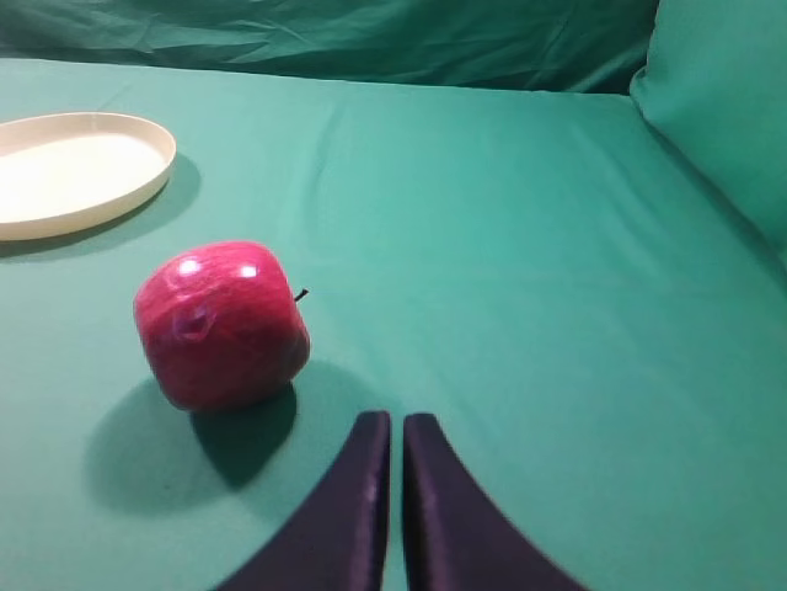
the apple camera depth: 25.1 centimeters
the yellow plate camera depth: 48.3 centimeters
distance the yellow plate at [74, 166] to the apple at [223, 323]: 31.4 centimeters
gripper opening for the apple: 6.6 centimeters
